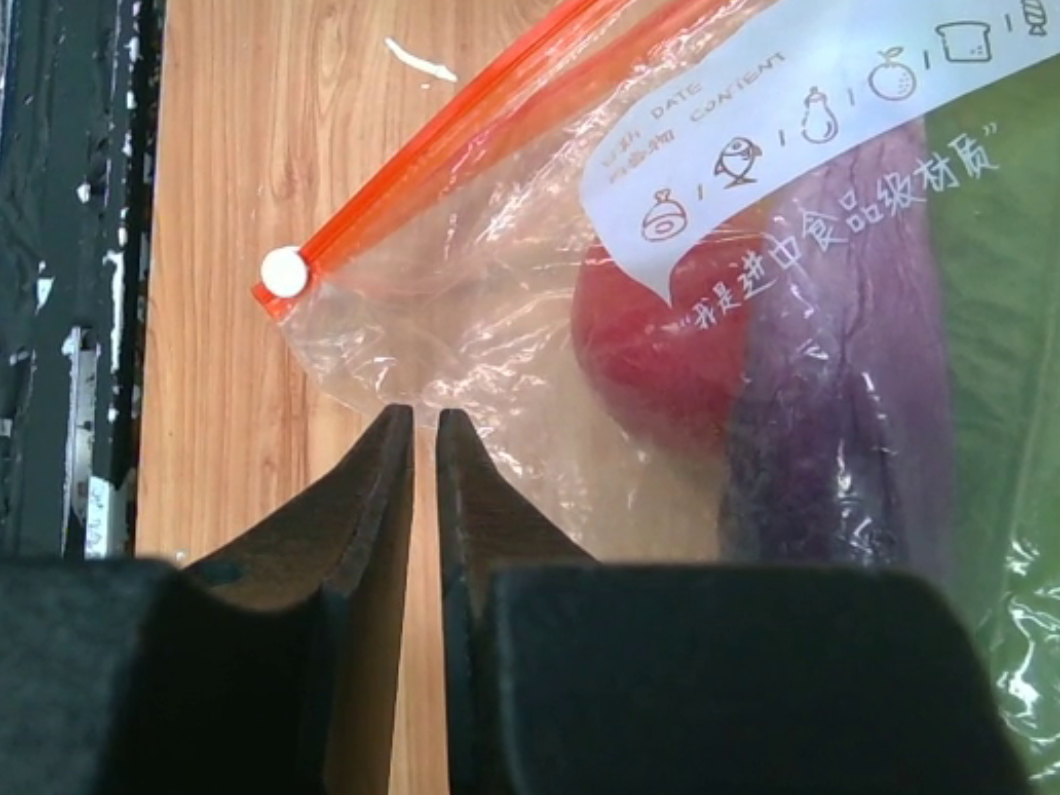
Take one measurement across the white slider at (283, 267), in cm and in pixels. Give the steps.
Physical size: about 1.7 cm
Edge pixels: (277, 248), (293, 297)
Apparent size = sqrt((293 - 277)^2 + (297 - 248)^2) = 52 px
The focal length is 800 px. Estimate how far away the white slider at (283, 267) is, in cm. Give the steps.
Distance from the camera = focal length * physical size / apparent size = 800 * 1.7 / 52 = 26.2 cm
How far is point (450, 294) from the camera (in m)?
0.27
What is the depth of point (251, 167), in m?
0.31
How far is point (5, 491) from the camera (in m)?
0.31
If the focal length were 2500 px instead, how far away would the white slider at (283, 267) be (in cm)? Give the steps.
Distance from the camera = focal length * physical size / apparent size = 2500 * 1.7 / 52 = 81.7 cm
